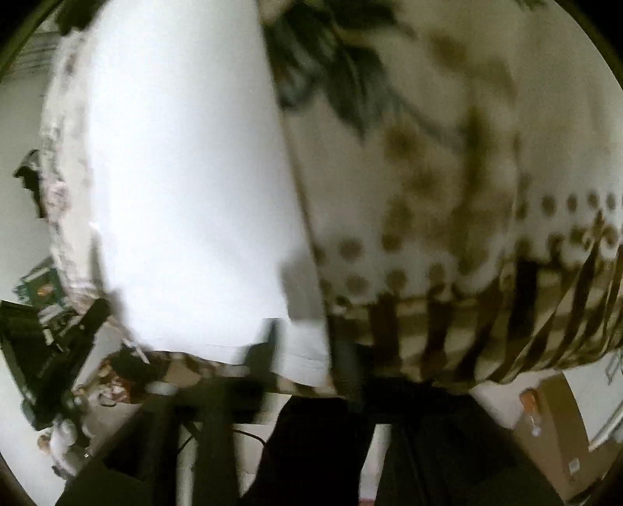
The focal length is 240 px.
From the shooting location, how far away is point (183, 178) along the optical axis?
0.406 feet

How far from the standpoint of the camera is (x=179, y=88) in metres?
0.10

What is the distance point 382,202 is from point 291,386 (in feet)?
0.42

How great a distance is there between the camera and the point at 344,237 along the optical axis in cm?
11.0

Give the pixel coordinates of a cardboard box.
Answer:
(557, 436)

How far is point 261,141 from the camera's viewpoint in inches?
4.08

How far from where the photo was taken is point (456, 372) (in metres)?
0.11

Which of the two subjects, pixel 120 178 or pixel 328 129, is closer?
pixel 328 129

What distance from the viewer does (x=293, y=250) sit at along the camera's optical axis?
0.12 metres

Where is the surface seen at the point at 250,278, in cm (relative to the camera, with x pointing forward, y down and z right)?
(13.3, 1.0, -3.2)

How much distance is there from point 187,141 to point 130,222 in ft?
0.30

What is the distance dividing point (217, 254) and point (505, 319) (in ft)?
0.56

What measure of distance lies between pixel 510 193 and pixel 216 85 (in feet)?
0.52

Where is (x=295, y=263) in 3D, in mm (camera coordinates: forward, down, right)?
(121, 1, -7)

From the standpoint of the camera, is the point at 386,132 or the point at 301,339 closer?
the point at 386,132

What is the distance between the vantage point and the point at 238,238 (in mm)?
126

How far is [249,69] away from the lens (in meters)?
0.09
